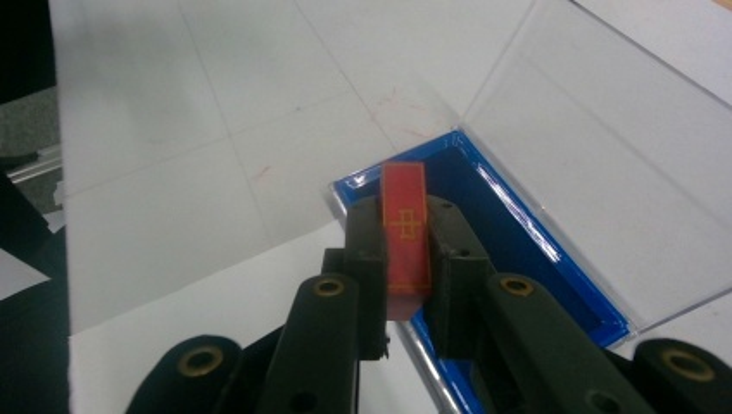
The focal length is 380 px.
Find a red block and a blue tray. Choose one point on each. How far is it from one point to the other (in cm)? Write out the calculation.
Red block: pixel (403, 175), depth ≈ 9.9 cm
Blue tray: pixel (525, 250), depth ≈ 18.1 cm
Difference in the image plane ≈ 7.4 cm
Depth difference = 18.1 - 9.9 = 8.2 cm
Total distance = √(difference in the image plane² + depth difference²) = √(7.4² + 8.2²) = 11.0 cm
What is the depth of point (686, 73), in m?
0.269
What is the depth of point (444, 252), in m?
0.077
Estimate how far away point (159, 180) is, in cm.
23.4
